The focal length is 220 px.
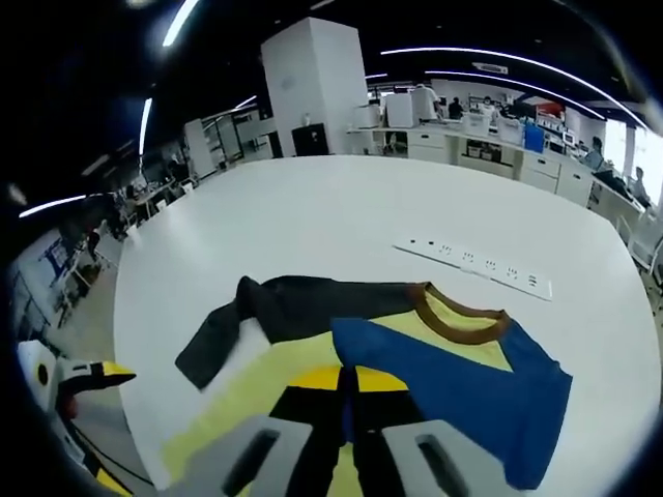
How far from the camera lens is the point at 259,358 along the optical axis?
0.240 meters

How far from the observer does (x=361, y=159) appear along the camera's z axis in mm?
858

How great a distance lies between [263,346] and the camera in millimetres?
256

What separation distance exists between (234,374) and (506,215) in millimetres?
604

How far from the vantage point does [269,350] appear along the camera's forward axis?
0.246 meters

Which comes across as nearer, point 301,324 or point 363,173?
point 301,324

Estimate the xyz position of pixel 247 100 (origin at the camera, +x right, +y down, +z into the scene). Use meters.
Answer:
(-2.645, -4.526, 4.344)

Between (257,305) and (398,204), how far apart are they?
0.379 m

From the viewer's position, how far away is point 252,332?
0.901 ft

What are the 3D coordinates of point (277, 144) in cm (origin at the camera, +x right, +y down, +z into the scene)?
(-102.4, -187.4, 293.0)

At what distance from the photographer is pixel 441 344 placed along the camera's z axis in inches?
8.56

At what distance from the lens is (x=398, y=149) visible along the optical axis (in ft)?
11.266

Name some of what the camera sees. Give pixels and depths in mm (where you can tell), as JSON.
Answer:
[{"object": "brown collar", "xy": [456, 316], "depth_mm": 240}, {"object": "grey sleeve", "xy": [269, 316], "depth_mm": 269}, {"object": "power strip", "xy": [471, 267], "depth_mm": 301}, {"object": "blue sleeve", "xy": [445, 393]}]

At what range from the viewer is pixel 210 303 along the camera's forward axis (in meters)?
0.331

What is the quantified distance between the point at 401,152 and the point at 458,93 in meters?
3.126

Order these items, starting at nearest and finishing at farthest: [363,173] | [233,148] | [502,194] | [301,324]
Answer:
[301,324]
[502,194]
[363,173]
[233,148]

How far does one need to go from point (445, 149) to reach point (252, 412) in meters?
2.316

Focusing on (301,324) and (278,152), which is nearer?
(301,324)
